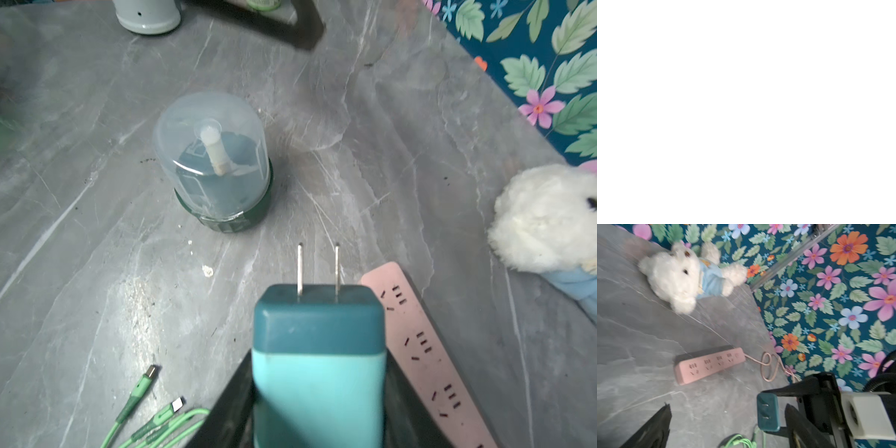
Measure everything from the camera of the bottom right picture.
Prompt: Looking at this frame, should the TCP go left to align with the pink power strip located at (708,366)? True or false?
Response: True.

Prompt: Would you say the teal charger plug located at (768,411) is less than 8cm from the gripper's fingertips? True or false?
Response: False.

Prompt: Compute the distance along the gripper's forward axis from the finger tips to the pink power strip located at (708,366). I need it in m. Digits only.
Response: 0.197

